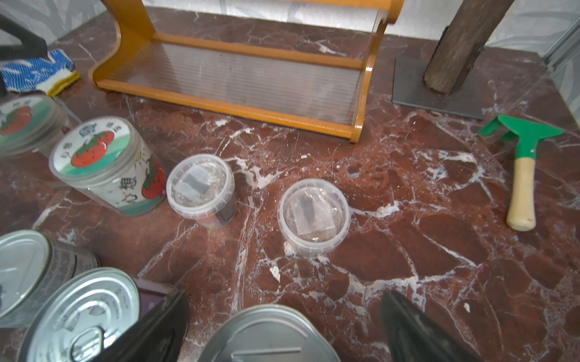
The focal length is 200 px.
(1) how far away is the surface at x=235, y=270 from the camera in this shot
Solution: I'd estimate 9.1 inches.
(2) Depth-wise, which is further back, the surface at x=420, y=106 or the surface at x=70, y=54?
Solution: Probably the surface at x=70, y=54.
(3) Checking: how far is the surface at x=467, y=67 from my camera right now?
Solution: About 13.0 inches.
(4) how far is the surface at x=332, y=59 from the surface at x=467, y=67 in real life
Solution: 8.7 inches or so.
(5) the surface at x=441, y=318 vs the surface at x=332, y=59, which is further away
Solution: The surface at x=332, y=59 is the more distant one.
